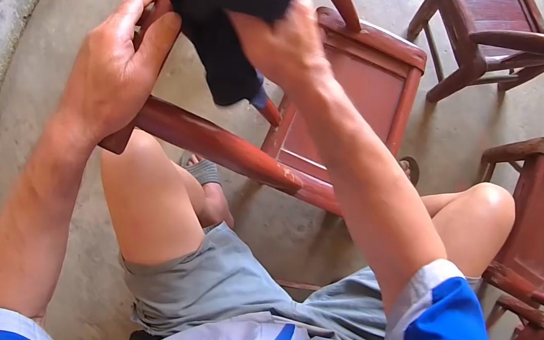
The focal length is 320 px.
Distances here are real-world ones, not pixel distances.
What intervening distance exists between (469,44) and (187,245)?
0.73 metres

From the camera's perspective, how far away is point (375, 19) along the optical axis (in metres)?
0.90

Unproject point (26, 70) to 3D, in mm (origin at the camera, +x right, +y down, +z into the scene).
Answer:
(-931, -352, 885)

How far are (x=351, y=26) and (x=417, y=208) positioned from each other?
0.40 m

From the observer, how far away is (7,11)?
751mm

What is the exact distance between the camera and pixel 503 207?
37.3cm

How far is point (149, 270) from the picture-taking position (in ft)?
1.35

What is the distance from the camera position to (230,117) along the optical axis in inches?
34.95

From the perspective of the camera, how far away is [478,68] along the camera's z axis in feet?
1.96

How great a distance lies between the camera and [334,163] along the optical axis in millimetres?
285

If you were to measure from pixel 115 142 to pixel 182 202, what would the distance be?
0.23m

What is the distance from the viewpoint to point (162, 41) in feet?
0.71

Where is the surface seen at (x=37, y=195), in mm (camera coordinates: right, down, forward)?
(-182, 27, 198)

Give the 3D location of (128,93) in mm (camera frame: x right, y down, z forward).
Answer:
(-106, -55, 211)

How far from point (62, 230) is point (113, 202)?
17.4 centimetres

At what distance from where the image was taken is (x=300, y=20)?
23.4 centimetres
